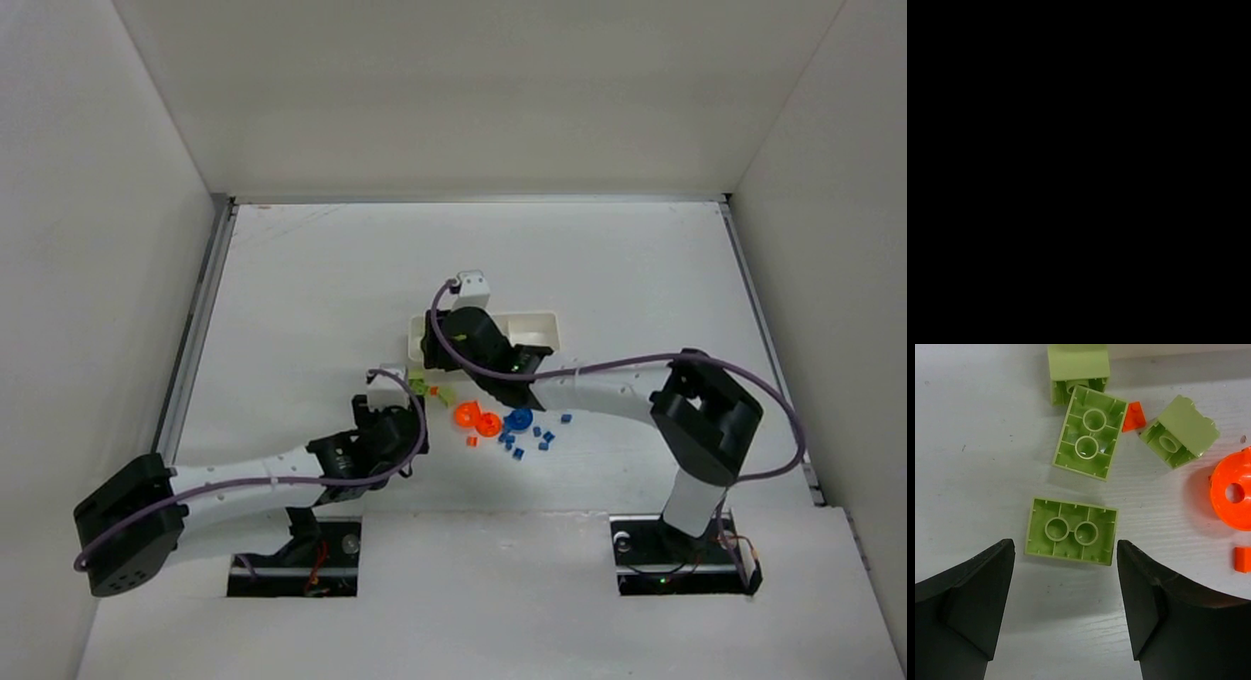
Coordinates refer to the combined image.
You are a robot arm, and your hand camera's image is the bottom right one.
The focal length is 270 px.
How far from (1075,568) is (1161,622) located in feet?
0.311

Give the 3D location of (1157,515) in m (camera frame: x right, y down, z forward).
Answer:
(0.048, 0.002, 0.175)

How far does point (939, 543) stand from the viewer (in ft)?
0.530

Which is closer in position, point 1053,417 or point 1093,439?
point 1093,439

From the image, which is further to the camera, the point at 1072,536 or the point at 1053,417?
the point at 1053,417

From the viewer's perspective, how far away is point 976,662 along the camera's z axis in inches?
3.80

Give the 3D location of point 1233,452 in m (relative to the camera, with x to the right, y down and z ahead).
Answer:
(0.100, -0.040, 0.183)

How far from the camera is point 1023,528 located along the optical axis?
16.7cm

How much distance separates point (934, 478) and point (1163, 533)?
5.71 inches

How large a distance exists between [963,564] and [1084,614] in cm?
9.0

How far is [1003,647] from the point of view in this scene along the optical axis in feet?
0.532

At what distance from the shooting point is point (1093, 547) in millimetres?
151

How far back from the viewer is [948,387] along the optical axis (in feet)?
0.546

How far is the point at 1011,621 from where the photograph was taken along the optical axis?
16.3 centimetres

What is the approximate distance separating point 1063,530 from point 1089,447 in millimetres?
48

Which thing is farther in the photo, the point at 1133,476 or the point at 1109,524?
the point at 1133,476

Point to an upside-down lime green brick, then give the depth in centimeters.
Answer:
(1072, 530), 15.0 centimeters

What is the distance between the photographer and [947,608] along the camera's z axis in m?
0.075
